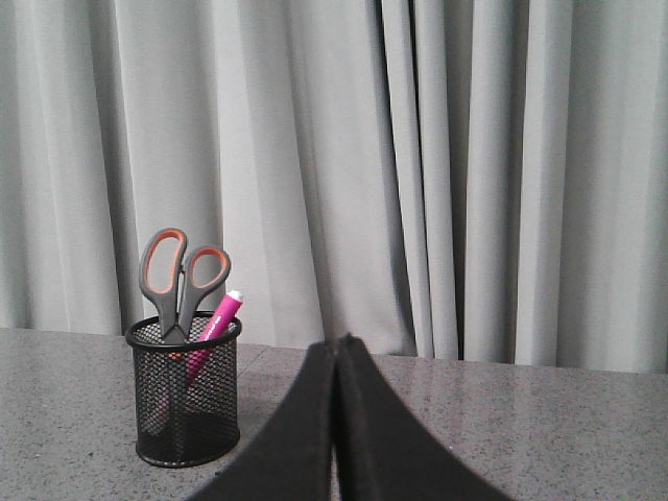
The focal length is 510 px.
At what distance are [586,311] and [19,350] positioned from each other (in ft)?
2.276

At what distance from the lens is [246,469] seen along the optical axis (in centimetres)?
6.7

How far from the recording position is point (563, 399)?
0.512 meters

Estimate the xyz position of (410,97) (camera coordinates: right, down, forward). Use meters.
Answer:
(0.085, -0.166, 0.598)

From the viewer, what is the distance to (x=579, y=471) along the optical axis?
38.8 centimetres

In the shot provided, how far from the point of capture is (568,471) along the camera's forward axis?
388 millimetres

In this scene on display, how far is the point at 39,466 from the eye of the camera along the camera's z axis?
0.393m

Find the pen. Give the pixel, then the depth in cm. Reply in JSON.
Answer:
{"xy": [216, 320], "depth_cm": 43.0}

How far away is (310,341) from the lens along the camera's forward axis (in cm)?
65.5

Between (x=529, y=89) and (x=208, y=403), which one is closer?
(x=208, y=403)

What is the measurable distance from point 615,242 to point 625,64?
195mm

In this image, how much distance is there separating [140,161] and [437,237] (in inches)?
15.12

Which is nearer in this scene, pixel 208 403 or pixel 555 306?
pixel 208 403

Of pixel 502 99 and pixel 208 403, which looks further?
pixel 502 99

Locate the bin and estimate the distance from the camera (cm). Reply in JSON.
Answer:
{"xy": [186, 401], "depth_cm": 39.5}

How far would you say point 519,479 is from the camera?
37.8 cm

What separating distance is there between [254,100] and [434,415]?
1.306ft

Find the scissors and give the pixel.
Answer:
[180,276]

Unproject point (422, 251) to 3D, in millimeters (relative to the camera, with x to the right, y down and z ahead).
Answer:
(102, 14, 620)

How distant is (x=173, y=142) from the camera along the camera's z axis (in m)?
0.656
